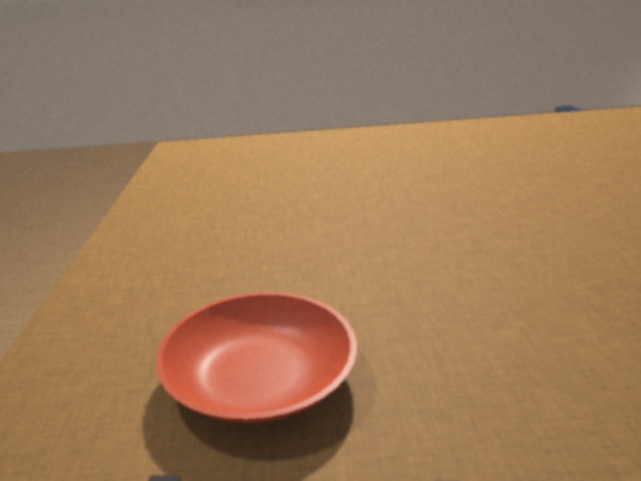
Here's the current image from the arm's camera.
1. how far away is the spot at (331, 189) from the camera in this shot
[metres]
0.528 metres
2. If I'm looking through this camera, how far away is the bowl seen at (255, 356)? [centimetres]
27.6 centimetres
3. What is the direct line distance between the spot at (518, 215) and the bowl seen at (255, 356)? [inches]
11.2 inches
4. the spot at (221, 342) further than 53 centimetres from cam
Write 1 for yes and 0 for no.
0
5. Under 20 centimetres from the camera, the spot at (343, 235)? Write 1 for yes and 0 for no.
0
